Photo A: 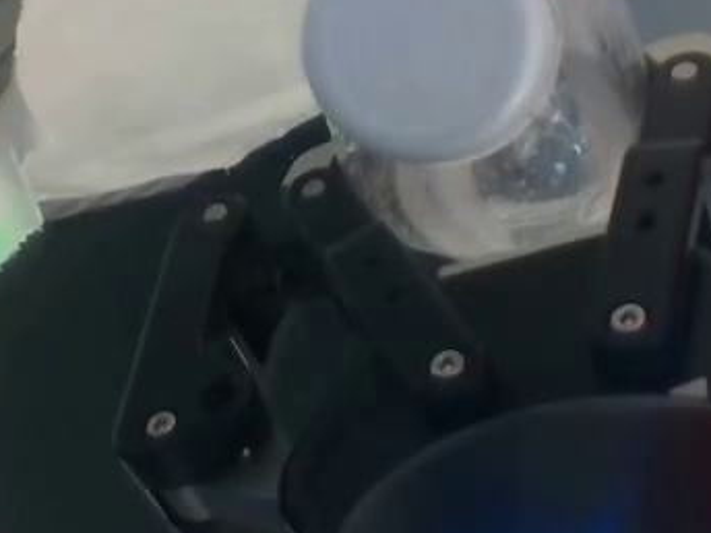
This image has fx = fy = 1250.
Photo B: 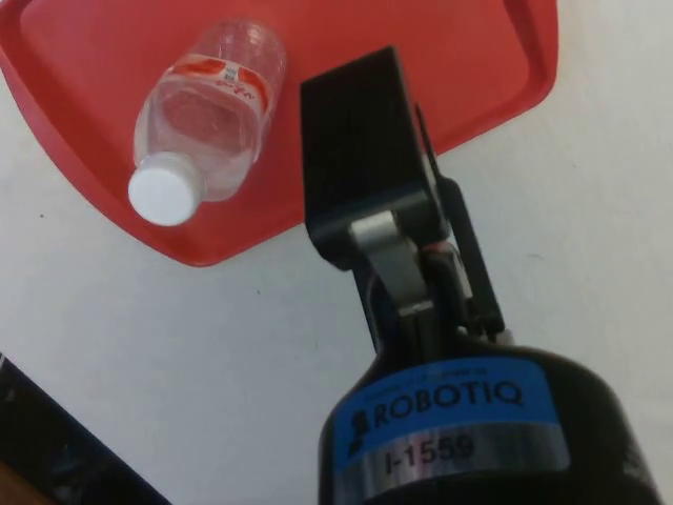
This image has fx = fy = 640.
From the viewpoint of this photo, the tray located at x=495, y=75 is 48 centimetres away.
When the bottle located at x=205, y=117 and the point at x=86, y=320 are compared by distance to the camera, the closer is the bottle located at x=205, y=117.
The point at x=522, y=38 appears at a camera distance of 46 centimetres.
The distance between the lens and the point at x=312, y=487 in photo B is 78 centimetres.
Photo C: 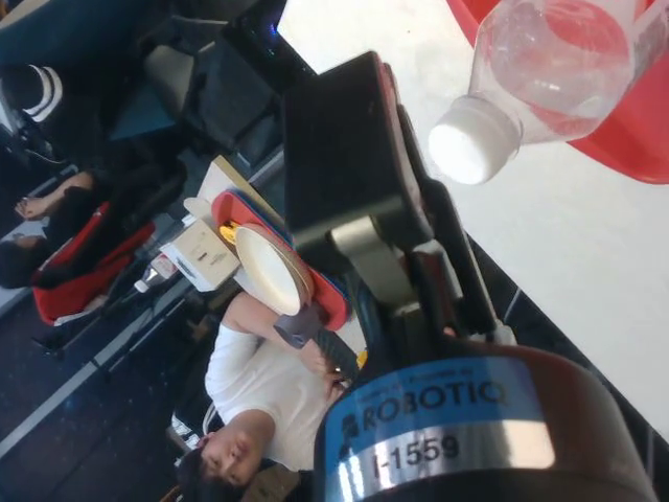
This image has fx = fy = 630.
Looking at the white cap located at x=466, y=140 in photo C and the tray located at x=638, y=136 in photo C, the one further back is the tray.
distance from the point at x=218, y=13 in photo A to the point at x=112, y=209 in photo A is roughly 43 centimetres
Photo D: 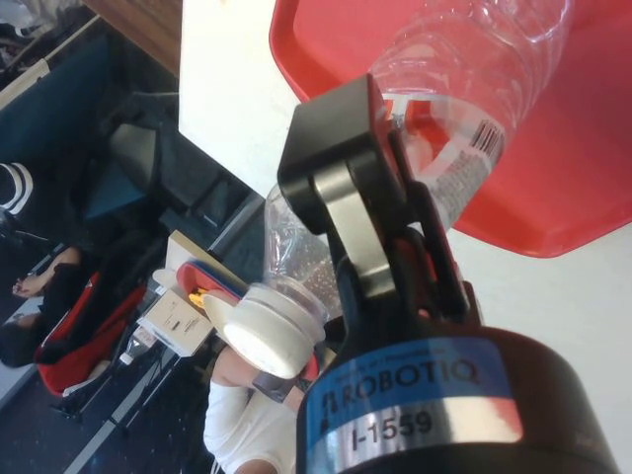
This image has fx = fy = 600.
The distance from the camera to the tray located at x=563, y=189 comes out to 39 centimetres.
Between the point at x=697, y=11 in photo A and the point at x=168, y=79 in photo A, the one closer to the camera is the point at x=168, y=79 in photo A.
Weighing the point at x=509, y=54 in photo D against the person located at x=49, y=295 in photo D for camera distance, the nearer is the point at x=509, y=54 in photo D.
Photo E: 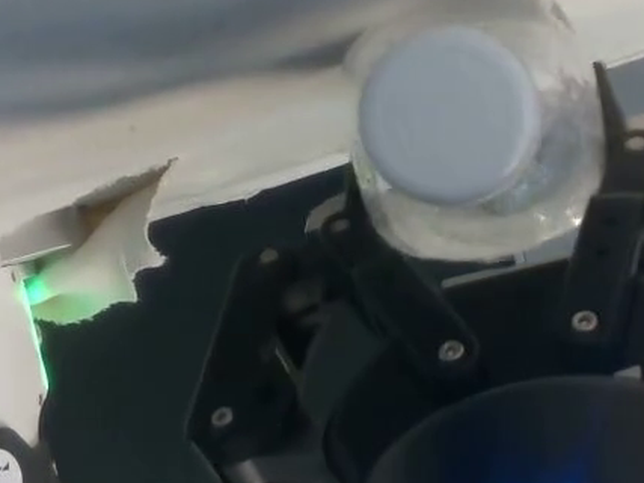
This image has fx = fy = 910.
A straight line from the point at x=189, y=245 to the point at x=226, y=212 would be 5 centimetres long.
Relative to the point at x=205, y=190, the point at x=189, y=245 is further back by 28 centimetres.
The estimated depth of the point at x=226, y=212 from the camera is 99 centimetres.
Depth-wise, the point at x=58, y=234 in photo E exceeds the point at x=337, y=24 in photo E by 32 centimetres.
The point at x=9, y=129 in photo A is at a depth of 53 centimetres.
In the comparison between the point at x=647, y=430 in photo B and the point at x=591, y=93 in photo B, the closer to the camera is the point at x=591, y=93 in photo B.
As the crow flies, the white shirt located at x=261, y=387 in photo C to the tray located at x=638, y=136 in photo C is 162 centimetres.
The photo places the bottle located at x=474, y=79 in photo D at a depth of 24 centimetres.
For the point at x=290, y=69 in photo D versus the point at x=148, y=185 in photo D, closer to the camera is the point at x=290, y=69 in photo D.
